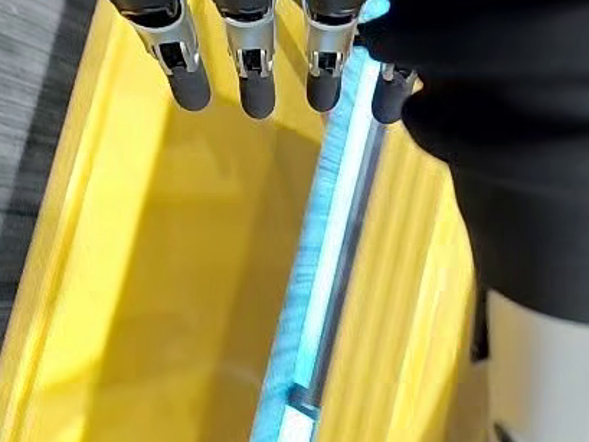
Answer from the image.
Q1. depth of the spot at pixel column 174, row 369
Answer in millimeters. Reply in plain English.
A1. Along the camera's viewing axis, the spot at pixel column 174, row 369 is 521 millimeters out.

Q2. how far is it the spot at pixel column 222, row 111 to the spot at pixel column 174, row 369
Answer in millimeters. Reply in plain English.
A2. The distance separating the spot at pixel column 222, row 111 and the spot at pixel column 174, row 369 is roughly 303 millimeters.

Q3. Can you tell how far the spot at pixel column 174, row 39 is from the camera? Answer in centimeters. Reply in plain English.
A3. Relative to the camera, the spot at pixel column 174, row 39 sits at a depth of 13.0 centimeters.

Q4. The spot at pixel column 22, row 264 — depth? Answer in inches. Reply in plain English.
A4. The estimated depth of the spot at pixel column 22, row 264 from the camera is 22.9 inches.

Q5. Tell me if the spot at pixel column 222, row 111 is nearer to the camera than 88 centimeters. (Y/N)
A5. Y

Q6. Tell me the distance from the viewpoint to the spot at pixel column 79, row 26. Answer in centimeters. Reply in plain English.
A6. The spot at pixel column 79, row 26 lies at roughly 61.2 centimeters from the camera.

